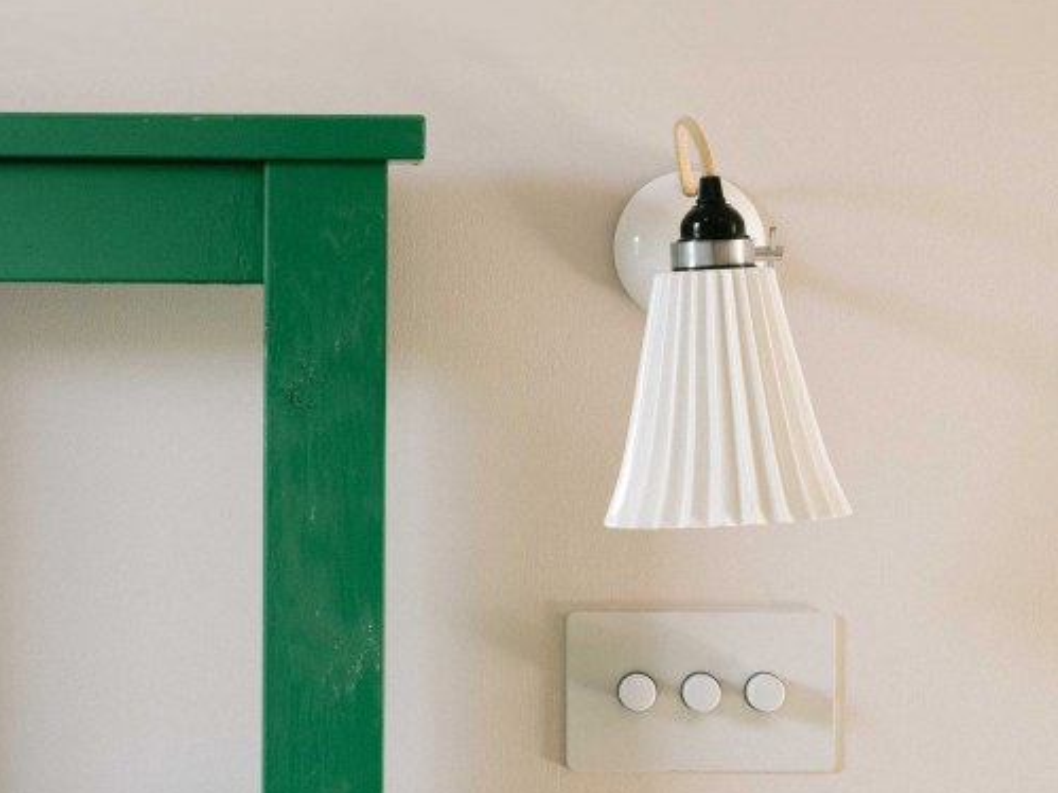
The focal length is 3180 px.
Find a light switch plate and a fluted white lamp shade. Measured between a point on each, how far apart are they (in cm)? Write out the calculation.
Light switch plate: pixel (721, 660), depth ≈ 171.2 cm
Fluted white lamp shade: pixel (721, 395), depth ≈ 159.0 cm
Offset in the image plane ≈ 14.0 cm
Depth offset = 171.2 − 159.0 = 12.2 cm
Distance = √(offset in the image plane² + depth offset²) = √(14.0² + 12.2²) = 18.6 cm
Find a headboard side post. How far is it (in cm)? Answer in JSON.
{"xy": [327, 609], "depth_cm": 163.7}
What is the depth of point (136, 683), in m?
1.718
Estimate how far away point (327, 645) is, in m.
1.638
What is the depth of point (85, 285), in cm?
169.6
